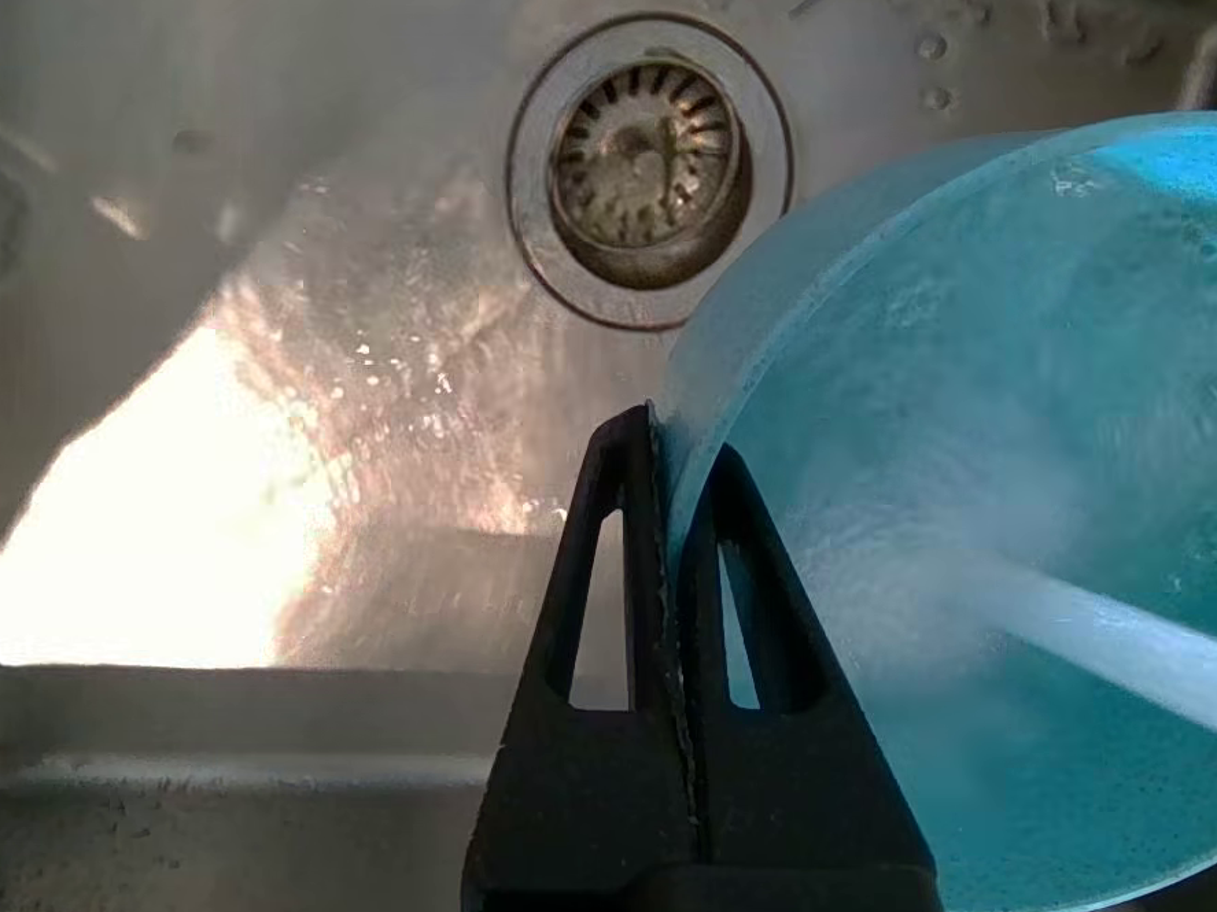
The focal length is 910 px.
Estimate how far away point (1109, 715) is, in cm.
15.5
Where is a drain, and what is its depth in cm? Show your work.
Location: (649, 161)
Edges: (540, 278), (742, 54)
Size in the image = √((742 - 540)² + (278 - 54)²) = 302 px
Physical size ≈ 11.5 cm
Distance from the camera = focal length × physical size / size in the image = 910 × 11.5 / 302 = 34.7 cm
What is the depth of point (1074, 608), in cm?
16.1
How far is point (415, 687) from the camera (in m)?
0.384
